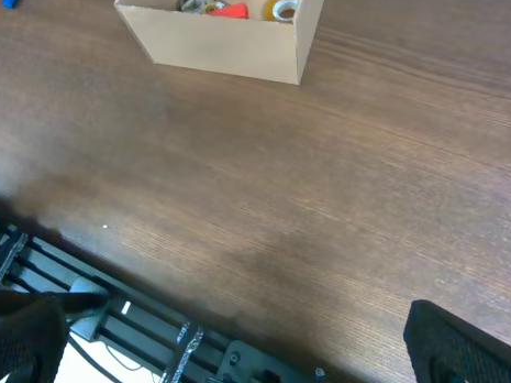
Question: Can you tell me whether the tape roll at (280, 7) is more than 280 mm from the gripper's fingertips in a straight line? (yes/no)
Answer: Yes

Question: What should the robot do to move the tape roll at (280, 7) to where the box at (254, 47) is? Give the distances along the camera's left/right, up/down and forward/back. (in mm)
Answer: 35 mm to the left, 74 mm down and 66 mm back

